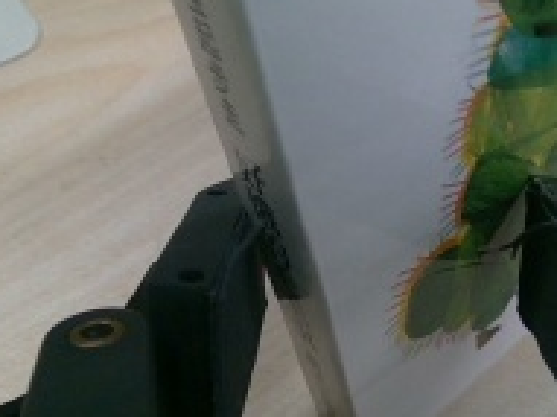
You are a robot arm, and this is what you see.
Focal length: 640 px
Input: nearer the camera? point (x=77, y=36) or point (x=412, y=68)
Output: Point (x=412, y=68).
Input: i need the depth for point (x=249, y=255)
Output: Approx. 83 mm.
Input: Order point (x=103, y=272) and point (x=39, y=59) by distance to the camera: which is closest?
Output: Point (x=103, y=272).
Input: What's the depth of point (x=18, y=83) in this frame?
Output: Approx. 173 mm.
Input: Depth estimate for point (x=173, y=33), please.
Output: Approx. 184 mm.
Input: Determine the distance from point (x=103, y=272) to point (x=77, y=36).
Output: Approx. 74 mm.
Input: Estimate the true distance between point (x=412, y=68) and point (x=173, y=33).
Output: Approx. 129 mm.
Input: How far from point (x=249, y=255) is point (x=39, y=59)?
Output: Approx. 120 mm.
